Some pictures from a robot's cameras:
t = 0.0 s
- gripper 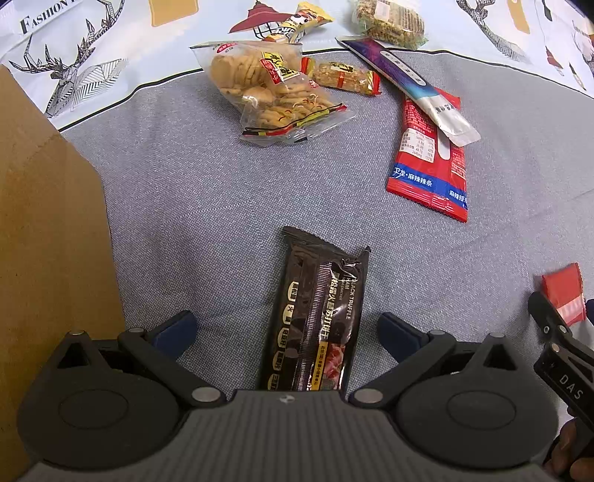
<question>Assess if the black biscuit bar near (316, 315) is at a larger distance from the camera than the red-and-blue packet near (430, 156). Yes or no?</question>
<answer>no</answer>
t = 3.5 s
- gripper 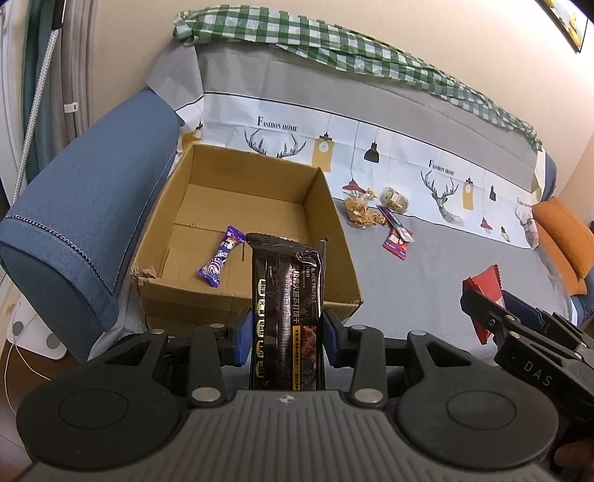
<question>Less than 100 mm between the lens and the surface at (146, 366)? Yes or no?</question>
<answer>yes</answer>
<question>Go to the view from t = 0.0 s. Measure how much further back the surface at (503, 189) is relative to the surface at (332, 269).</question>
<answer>about 26 mm</answer>
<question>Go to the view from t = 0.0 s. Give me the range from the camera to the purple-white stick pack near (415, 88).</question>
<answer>about 168 mm</answer>
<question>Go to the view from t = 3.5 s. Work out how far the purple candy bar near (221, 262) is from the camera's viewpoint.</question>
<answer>about 397 mm</answer>
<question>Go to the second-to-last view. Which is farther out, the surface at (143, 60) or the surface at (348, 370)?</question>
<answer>the surface at (143, 60)</answer>
